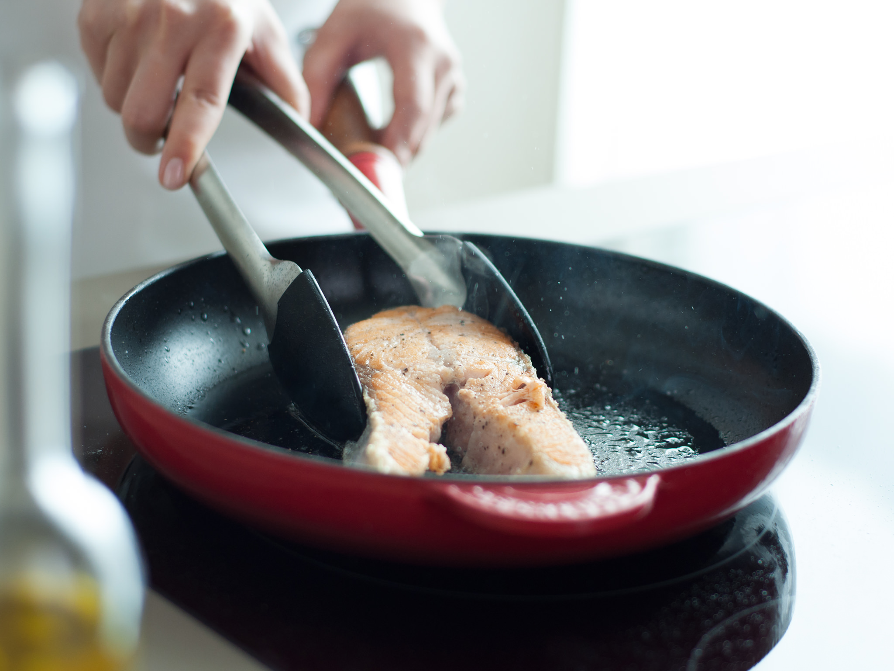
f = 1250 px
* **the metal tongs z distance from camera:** 20 inches
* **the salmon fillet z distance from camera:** 18 inches
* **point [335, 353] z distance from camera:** 17 inches
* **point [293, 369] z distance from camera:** 18 inches
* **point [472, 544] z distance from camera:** 14 inches
